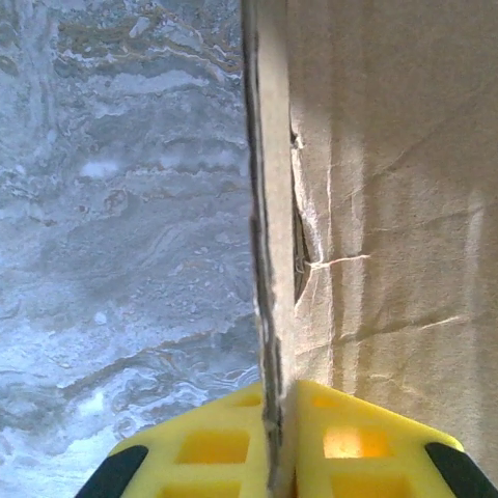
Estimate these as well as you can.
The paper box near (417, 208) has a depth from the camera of 8 in.
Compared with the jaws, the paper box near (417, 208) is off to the right.
